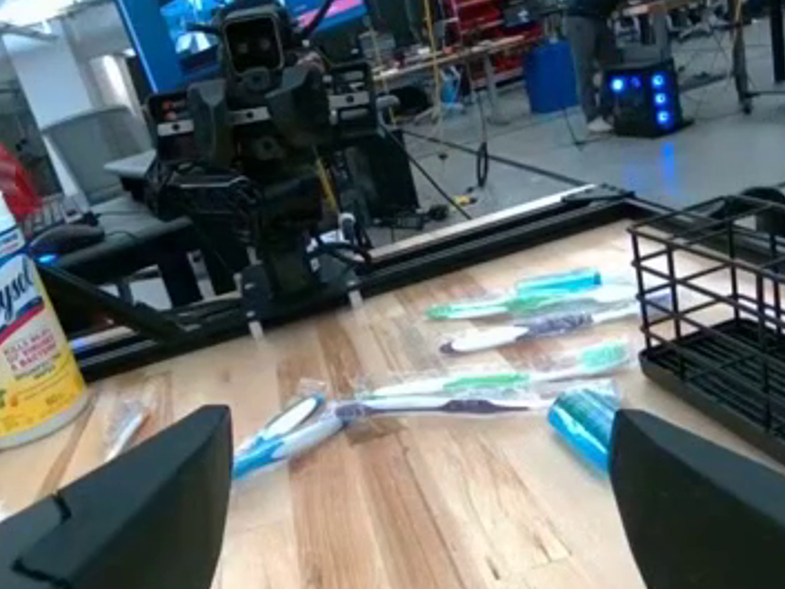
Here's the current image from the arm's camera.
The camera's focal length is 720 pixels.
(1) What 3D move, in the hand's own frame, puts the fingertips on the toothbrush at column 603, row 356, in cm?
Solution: The gripper should go 16.3 cm right, 15.0 cm down and 36.6 cm forward.
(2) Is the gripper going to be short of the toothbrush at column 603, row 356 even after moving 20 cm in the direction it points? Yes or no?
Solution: Yes.
